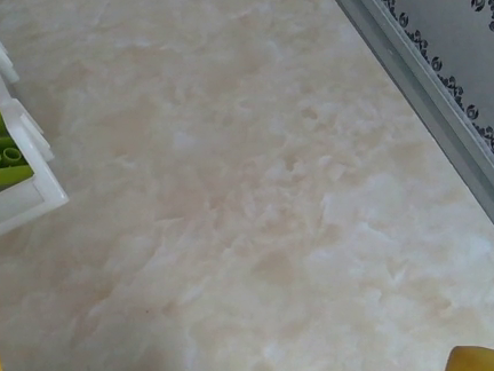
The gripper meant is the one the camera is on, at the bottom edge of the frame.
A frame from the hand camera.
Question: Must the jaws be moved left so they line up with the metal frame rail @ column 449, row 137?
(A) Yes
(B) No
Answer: (B) No

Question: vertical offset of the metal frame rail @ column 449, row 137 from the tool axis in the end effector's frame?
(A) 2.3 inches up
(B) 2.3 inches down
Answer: (B) 2.3 inches down

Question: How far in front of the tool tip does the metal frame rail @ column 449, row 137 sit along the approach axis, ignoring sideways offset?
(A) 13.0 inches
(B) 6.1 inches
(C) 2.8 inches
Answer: (A) 13.0 inches

